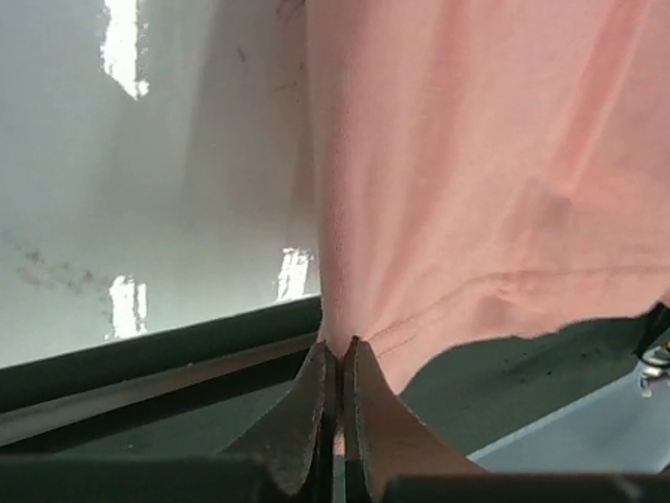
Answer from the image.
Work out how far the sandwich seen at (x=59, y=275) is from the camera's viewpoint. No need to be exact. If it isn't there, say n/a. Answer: n/a
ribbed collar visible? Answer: no
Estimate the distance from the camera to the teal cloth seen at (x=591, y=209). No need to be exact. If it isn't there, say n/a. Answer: n/a
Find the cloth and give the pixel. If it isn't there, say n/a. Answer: (x=518, y=147)
